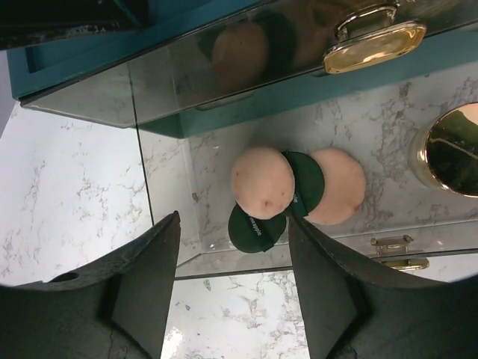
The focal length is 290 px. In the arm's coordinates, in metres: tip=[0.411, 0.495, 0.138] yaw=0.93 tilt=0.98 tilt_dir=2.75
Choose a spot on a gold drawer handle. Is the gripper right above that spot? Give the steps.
Gold drawer handle: pixel (373, 37)
Spot straight below the gripper: (270, 214)
Error right in the image ≈ 0.066 m
Error up in the image ≈ 0.073 m
Image right, in the arm's axes = (cos(yaw), sin(yaw)) = (cos(0.93), sin(0.93)) = (0.598, 0.802)
Image up, in the arm's axes = (-sin(yaw), cos(yaw)) = (-0.802, 0.598)
Move = error right · image right + error up · image up = 0.066 · (0.598, 0.802) + 0.073 · (-0.802, 0.598) = (-0.019, 0.097) m
Goal = tip + move = (0.411, 0.495) + (-0.019, 0.097) = (0.392, 0.592) m
Length of the move = √((-0.019)² + 0.097²) = 0.099 m
Lined up (within 0.02 m)? 0.099 ≥ 0.02, so no
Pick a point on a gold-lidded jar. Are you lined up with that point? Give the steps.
Gold-lidded jar: pixel (452, 149)
Spot straight below the gripper: (270, 214)
Error right in the image ≈ 0.115 m
Error up in the image ≈ 0.040 m
Image right, in the arm's axes = (cos(yaw), sin(yaw)) = (cos(0.93), sin(0.93)) = (0.598, 0.802)
Image up, in the arm's axes = (-sin(yaw), cos(yaw)) = (-0.802, 0.598)
Move = error right · image right + error up · image up = 0.115 · (0.598, 0.802) + 0.040 · (-0.802, 0.598) = (0.037, 0.116) m
Goal = tip + move = (0.411, 0.495) + (0.037, 0.116) = (0.448, 0.611) m
Length of the move = √(0.037² + 0.116²) = 0.122 m
Lined up (within 0.02 m)? 0.122 ≥ 0.02, so no
